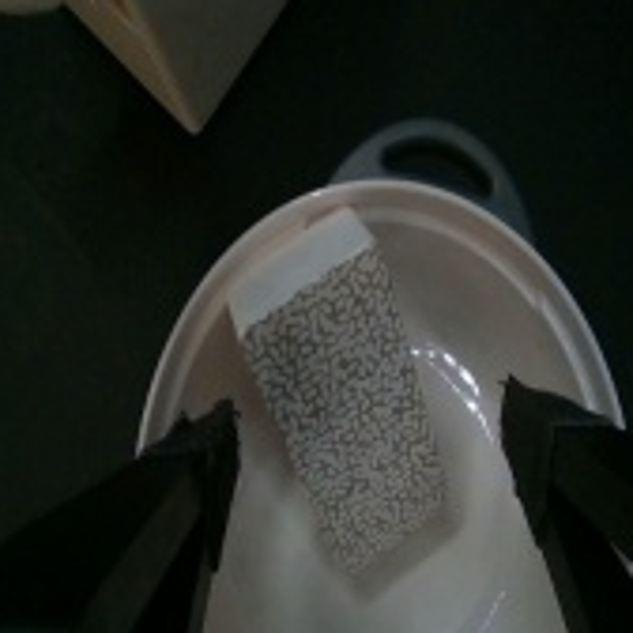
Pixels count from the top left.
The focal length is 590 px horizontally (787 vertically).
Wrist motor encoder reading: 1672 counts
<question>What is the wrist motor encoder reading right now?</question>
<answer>1672 counts</answer>
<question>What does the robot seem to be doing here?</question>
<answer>It seems to be picking up a patterned block from a round dish, or placing it there.</answer>
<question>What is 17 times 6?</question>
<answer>102</answer>
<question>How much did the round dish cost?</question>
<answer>I can't tell its price from the photo.</answer>
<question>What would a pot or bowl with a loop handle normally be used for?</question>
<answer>Cooking or holding food.</answer>
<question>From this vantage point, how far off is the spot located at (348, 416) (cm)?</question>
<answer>14.7 cm</answer>
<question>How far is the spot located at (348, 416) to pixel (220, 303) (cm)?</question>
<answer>3.8 cm</answer>
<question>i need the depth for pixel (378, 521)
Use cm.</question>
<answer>16.2 cm</answer>
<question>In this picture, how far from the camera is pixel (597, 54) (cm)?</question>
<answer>20.1 cm</answer>
